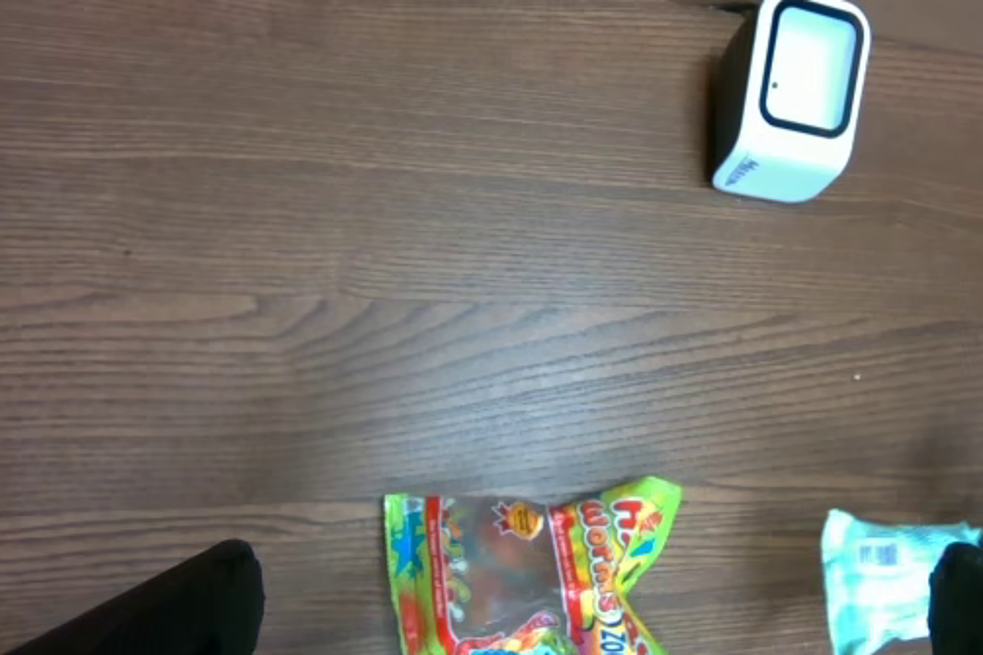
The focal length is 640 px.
The sideways and vertical offset from the gripper's axis to the light teal packet is 160 mm to the right and 210 mm down.
The forward offset of the light teal packet from the gripper's fingertips along the gripper's pointing direction is 177 mm.
